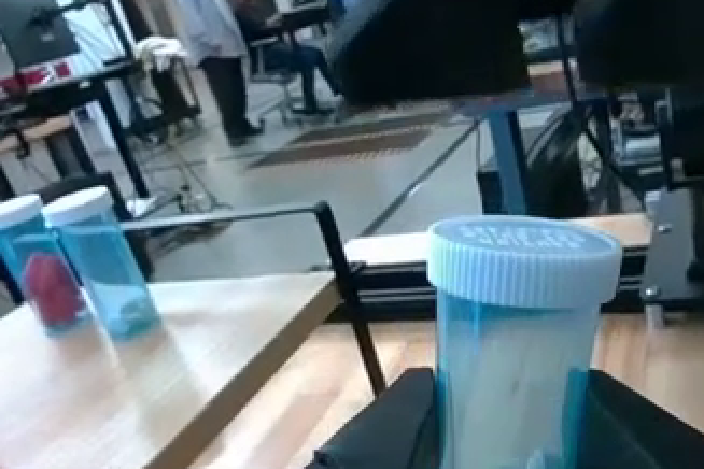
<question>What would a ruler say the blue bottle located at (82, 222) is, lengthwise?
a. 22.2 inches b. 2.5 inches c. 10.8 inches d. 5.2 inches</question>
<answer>b. 2.5 inches</answer>
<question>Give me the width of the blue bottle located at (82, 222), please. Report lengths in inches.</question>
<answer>0.9 inches</answer>
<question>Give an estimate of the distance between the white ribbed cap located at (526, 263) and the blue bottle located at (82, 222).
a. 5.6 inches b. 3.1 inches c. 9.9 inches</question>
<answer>c. 9.9 inches</answer>
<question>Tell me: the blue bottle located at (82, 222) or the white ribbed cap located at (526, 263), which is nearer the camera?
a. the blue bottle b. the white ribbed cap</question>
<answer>b. the white ribbed cap</answer>
